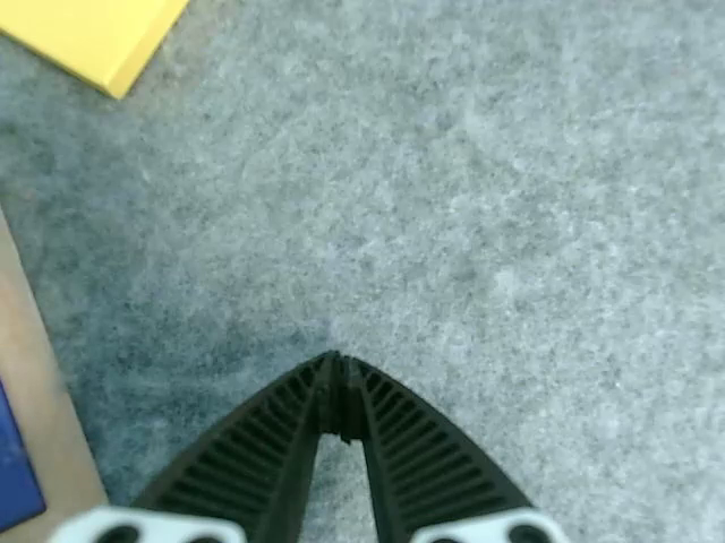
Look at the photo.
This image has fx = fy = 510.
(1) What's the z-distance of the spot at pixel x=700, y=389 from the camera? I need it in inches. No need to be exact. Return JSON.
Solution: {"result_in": 5}
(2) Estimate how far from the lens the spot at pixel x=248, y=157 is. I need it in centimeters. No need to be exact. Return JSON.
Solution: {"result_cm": 14}
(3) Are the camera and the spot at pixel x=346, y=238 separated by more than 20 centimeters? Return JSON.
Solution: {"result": false}
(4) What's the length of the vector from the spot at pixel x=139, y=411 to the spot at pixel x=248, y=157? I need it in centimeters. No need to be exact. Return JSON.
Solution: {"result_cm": 7}
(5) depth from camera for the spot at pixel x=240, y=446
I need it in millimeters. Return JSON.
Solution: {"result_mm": 93}
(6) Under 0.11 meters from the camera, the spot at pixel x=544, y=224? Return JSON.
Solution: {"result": false}
